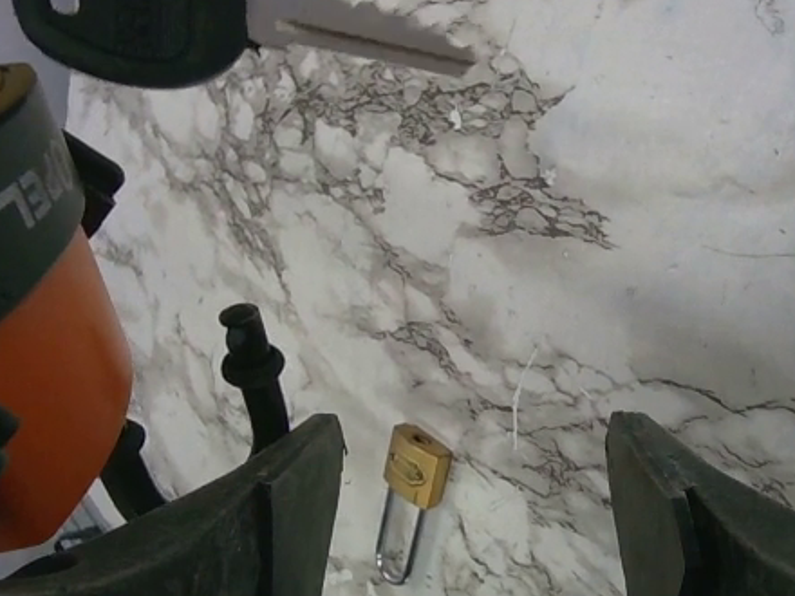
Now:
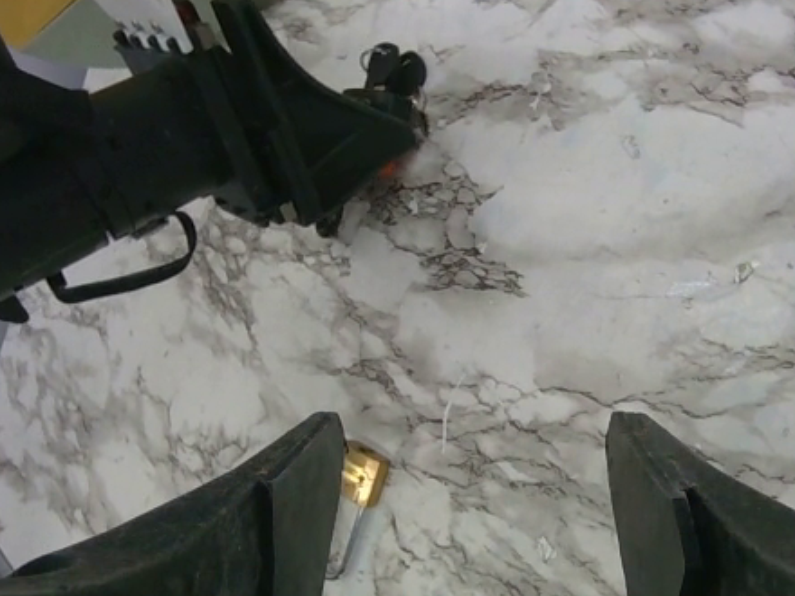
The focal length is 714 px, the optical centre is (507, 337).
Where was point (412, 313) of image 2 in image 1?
[465, 265]
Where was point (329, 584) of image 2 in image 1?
[395, 586]
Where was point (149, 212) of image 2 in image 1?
moved
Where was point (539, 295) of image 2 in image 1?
[632, 247]
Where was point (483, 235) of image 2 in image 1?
[550, 159]
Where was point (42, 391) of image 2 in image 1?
hidden
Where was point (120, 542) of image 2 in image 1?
on the gripper
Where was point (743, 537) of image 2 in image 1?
on the gripper
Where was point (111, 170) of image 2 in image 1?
moved
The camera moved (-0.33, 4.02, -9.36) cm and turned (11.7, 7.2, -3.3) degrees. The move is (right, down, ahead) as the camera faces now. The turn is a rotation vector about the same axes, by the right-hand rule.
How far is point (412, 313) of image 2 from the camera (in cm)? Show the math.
Match in image 1: (465, 265)
Lens distortion: small
Corrected for the turn = (465, 265) rotated by (-11.7, -7.2, 3.3) degrees = (374, 406)
Shift in y = 406 - 313 = 93 px
Pixels from centre = 406 - 337 = 69 px
Depth = (focal length * move down - pixels from centre * move ahead) / shift = (714 * 4.02 - 69 * (-9.36)) / 93 = (2870.28 - (-645.84)) / 93 = 3516.12 / 93 = 37.8 cm
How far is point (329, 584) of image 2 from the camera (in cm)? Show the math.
Match in image 1: (395, 586)
Lens distortion: small
Corrected for the turn = (395, 586) rotated by (-11.7, -7.2, 3.3) degrees = (263, 765)
Shift in y = 765 - 584 = 181 px
Pixels from centre = 765 - 337 = 428 px
Depth = (focal length * move down - pixels from centre * move ahead) / shift = (714 * 4.02 - 428 * (-9.36)) / 181 = (2870.28 - (-4006.08)) / 181 = 6876.36 / 181 = 38.0 cm
